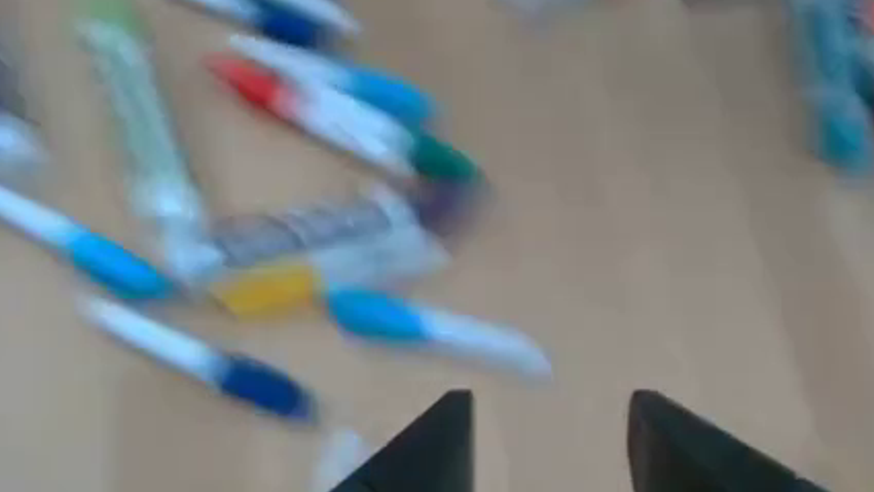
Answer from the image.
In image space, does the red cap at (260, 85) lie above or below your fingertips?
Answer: above
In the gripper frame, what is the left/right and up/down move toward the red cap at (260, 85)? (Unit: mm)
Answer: left: 105; up: 50
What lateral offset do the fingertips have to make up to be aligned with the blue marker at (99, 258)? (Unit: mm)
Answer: left: 152
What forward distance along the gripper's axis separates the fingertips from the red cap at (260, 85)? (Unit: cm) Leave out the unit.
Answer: 20
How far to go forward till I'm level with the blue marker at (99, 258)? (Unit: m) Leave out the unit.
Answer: 0.14
